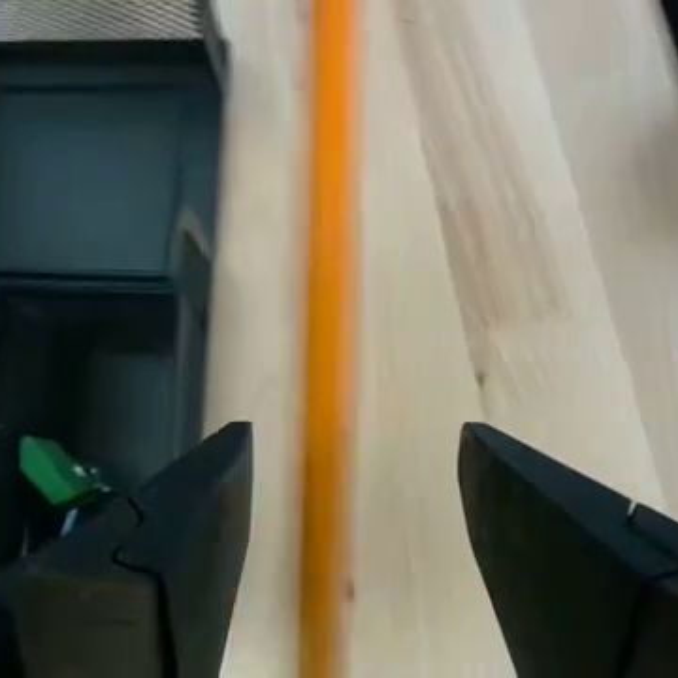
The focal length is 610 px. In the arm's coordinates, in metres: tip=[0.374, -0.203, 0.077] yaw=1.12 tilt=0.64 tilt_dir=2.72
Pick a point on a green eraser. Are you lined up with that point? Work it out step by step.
Green eraser: pixel (55, 468)
Going straight down, the gripper lands at: (326, 482)
Error right in the image: about -0.077 m
Error up in the image: about 0.003 m
Image right, in the arm's axes = (cos(yaw), sin(yaw)) = (cos(1.12), sin(1.12)) = (0.436, 0.900)
Image up, in the arm's axes = (-sin(yaw), cos(yaw)) = (-0.900, 0.436)
Move = error right * image right + error up * image up = -0.077 * (0.436, 0.900) + 0.003 * (-0.900, 0.436) = (-0.036, -0.068) m
Target = tip + move = (0.374, -0.203) + (-0.036, -0.068) = (0.338, -0.271) m
Length of the move = sqrt((-0.036)^2 + (-0.068)^2) = 0.077 m
Lined up (within 0.02 m)? 0.077 >= 0.02, so no
